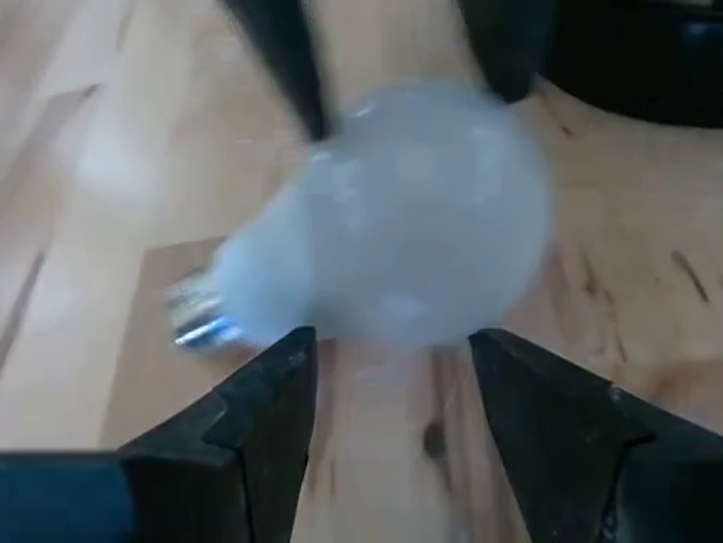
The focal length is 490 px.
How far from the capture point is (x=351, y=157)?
0.299ft

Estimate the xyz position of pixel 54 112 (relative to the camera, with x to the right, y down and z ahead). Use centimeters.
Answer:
(-14.4, -7.5, 22.9)

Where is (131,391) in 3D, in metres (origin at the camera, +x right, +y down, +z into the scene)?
(-0.065, 0.034, 0.137)

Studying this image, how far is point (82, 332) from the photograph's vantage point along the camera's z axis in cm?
15.4

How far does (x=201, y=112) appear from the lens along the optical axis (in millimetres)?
198

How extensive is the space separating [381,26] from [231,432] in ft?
0.594

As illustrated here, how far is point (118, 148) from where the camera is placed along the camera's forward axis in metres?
0.201

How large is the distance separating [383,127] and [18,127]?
0.220m

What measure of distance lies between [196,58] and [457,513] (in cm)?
21.2

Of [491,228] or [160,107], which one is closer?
[491,228]

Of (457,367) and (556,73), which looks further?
(556,73)

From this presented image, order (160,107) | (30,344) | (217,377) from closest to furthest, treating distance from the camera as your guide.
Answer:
(217,377)
(30,344)
(160,107)

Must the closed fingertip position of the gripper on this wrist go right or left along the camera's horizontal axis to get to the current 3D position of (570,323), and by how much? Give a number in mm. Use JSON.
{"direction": "right", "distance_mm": 39}

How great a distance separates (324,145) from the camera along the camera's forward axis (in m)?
0.092

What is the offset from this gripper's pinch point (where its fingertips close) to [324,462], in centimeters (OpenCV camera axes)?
(-1.8, 2.5, 0.5)

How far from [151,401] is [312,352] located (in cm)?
6.4

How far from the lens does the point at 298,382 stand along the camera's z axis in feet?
0.283

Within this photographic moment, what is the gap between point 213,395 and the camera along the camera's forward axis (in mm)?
74

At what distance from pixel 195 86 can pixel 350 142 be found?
147mm

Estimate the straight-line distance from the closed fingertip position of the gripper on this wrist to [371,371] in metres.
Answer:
0.016

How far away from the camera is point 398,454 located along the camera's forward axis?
0.111m

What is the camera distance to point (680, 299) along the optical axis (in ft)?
0.369

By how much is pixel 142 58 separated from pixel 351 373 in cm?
19.8

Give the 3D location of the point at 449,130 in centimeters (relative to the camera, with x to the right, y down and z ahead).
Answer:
(1.6, -2.6, 9.2)

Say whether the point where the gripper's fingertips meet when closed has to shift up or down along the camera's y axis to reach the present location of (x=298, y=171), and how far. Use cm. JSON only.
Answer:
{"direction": "up", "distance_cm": 5.3}

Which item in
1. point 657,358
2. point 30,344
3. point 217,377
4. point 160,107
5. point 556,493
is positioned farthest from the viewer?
point 160,107

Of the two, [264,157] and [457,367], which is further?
[264,157]
